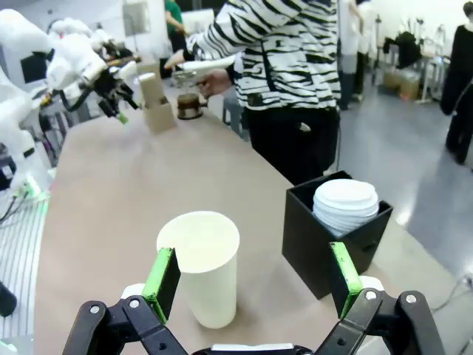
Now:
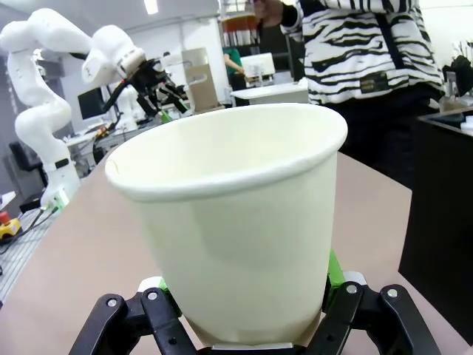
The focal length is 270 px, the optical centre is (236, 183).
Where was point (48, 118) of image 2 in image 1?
[12, 113]
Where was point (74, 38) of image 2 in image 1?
[36, 41]
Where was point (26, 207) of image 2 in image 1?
out of view
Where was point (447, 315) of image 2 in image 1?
[304, 282]
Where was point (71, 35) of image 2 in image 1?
[34, 39]
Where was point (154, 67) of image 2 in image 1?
[113, 76]
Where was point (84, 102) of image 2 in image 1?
[27, 66]
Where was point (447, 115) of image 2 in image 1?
[311, 181]
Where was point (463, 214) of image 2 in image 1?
[304, 239]
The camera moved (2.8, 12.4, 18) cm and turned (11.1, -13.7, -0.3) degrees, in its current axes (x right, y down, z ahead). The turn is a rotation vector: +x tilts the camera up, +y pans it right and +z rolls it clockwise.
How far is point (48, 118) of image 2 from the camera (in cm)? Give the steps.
In image 1: (12, 113)
Lens distortion: too large to triangulate
Estimated depth: about 73.6 cm
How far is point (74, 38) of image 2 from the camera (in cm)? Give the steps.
In image 1: (36, 41)
Lens distortion: too large to triangulate
Estimated depth: about 64.2 cm
